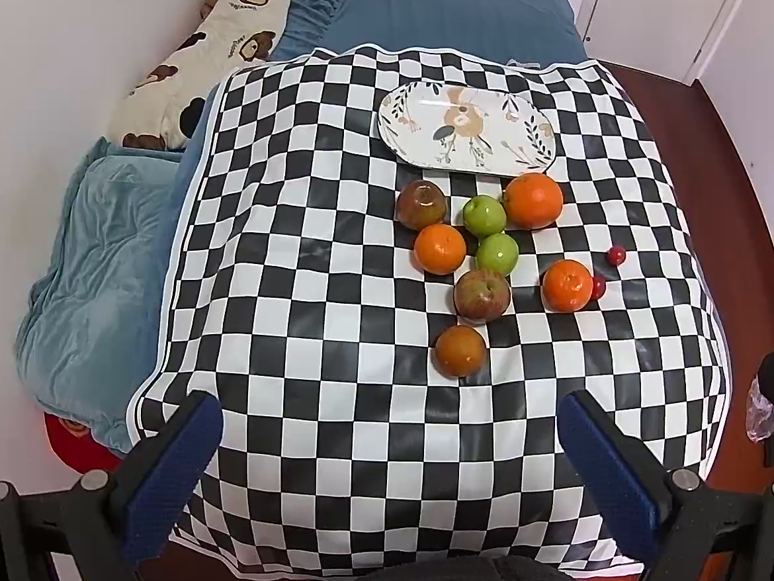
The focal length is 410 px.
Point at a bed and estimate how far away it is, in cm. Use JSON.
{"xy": [440, 16], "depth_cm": 123.4}
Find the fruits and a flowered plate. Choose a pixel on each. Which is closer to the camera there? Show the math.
Fruits: pixel (483, 294), depth ≈ 42.9 cm
Flowered plate: pixel (407, 132), depth ≈ 55.0 cm
Depths: 42.9 < 55.0
Closer to the camera: fruits
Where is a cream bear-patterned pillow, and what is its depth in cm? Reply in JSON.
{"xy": [228, 22], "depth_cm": 115.2}
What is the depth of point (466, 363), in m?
0.40
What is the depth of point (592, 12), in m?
1.55
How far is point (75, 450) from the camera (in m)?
0.70
